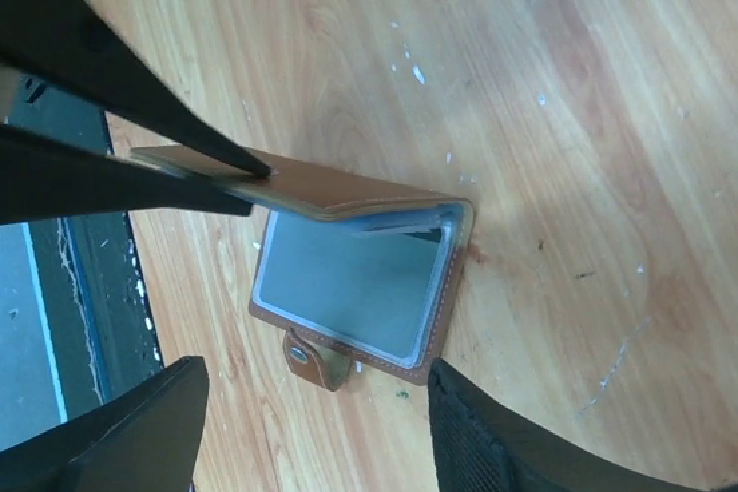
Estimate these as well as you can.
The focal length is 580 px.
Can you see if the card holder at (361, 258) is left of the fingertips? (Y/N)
N
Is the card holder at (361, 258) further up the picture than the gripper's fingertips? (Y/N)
Y
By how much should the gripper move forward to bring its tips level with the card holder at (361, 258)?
88 mm
